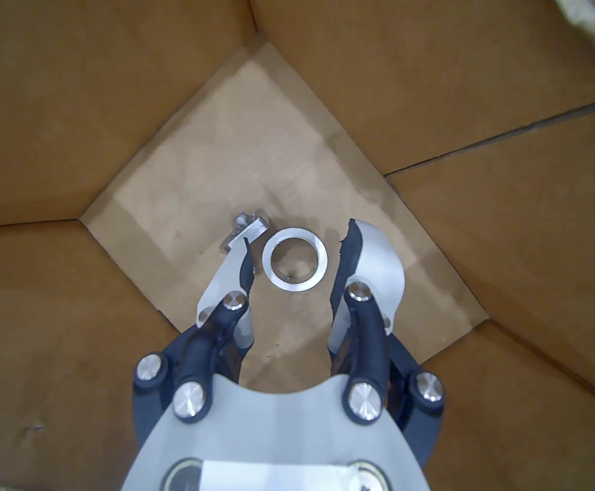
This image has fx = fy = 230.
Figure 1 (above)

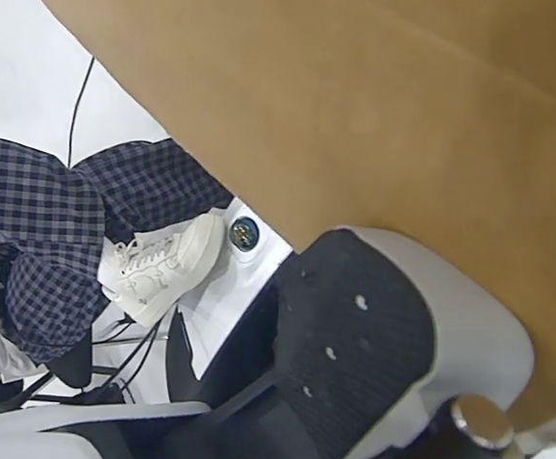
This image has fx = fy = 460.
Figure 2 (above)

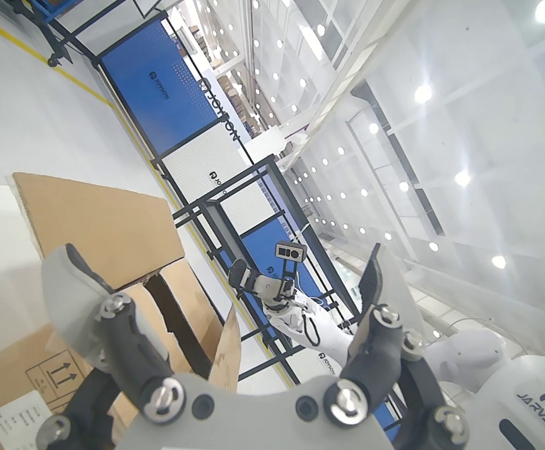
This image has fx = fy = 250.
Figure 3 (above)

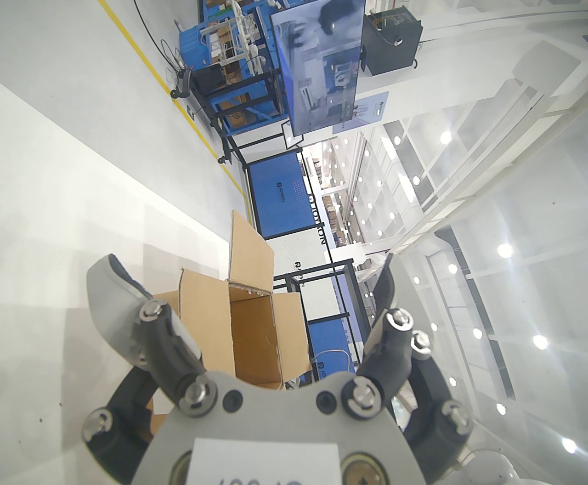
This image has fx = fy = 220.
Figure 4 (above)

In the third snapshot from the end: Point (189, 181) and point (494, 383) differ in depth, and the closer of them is point (494, 383).
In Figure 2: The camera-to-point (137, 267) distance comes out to 0.674 m.
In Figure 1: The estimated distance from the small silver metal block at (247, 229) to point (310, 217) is 0.052 m.
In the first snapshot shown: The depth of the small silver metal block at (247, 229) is 0.154 m.
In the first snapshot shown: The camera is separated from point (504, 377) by 0.145 m.
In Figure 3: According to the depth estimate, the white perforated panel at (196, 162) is 3.055 m from the camera.
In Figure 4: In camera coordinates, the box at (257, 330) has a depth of 0.590 m.
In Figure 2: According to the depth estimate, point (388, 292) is 0.093 m from the camera.
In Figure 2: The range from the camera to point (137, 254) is 0.691 m.
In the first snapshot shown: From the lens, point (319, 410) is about 0.058 m away.
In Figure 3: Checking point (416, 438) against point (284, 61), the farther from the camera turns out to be point (284, 61).
